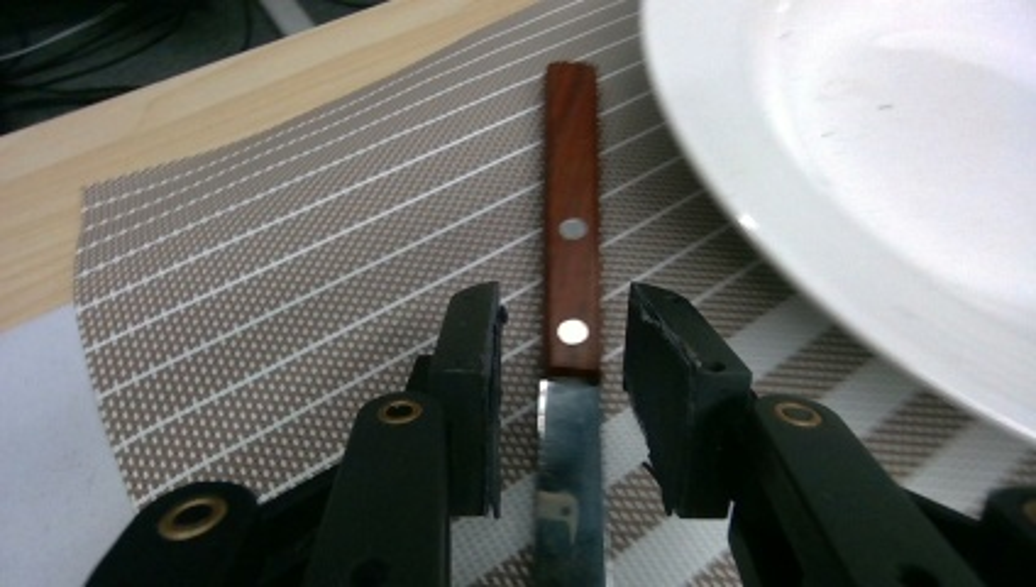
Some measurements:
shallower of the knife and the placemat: knife
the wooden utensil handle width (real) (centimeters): 1.2
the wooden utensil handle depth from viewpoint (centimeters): 13.8
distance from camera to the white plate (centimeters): 15.4
